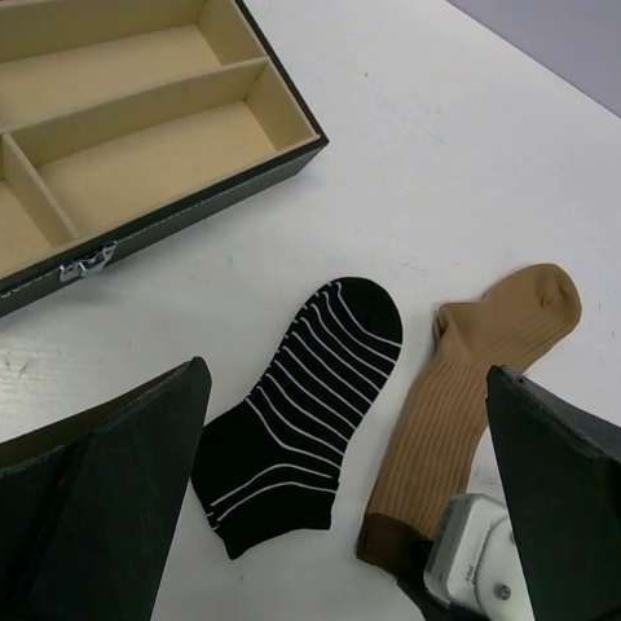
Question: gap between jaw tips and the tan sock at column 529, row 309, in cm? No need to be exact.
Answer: 36 cm

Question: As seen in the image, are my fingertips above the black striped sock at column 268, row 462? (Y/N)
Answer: Y

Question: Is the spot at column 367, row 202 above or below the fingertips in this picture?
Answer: above

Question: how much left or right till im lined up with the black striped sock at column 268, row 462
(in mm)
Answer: left 54 mm

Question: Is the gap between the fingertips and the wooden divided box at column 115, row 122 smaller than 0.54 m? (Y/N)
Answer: Y

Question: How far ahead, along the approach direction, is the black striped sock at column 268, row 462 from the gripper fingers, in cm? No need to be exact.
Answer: 4 cm

